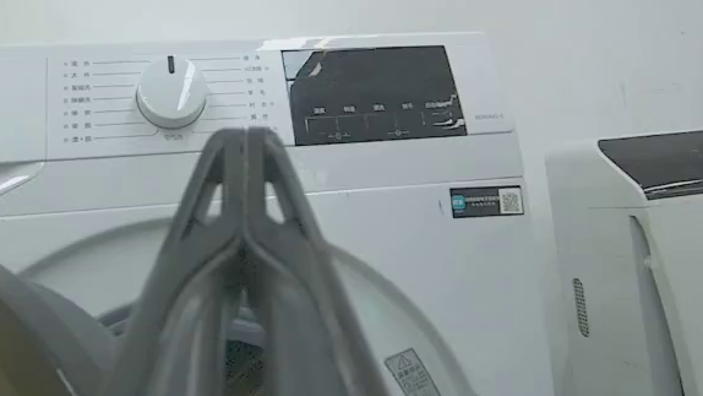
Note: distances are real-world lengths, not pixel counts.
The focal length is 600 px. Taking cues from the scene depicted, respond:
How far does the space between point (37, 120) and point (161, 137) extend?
9.5cm

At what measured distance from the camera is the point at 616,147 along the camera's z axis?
85.0 centimetres

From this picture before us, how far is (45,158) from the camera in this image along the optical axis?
42.5 cm

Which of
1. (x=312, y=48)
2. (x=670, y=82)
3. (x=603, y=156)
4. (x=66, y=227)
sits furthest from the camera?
(x=670, y=82)

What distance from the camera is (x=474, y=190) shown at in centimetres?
52.8

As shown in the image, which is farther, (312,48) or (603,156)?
(603,156)

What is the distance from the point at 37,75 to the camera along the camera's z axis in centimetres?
42.8

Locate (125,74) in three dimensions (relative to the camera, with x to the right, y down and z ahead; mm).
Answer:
(-176, -95, 442)

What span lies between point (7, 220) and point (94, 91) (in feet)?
0.378

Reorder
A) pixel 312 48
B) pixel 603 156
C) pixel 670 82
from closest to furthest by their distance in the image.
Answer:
pixel 312 48 → pixel 603 156 → pixel 670 82

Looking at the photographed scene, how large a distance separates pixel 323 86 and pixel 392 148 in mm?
77

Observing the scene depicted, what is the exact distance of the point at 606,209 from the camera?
0.848m

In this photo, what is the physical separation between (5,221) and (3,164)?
0.138 feet

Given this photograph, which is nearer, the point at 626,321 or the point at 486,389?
the point at 486,389

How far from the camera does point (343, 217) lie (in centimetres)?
49.2

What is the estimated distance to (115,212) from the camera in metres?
0.439

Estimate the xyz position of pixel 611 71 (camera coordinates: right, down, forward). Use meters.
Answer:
(0.447, -0.221, 1.098)

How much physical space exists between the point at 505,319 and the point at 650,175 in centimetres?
39.0

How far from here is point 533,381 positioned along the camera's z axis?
537mm

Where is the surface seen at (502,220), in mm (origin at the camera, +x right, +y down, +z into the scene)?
(123, 17, 534)

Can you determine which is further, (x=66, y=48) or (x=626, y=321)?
(x=626, y=321)

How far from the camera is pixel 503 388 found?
529 millimetres

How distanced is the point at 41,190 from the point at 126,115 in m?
0.085
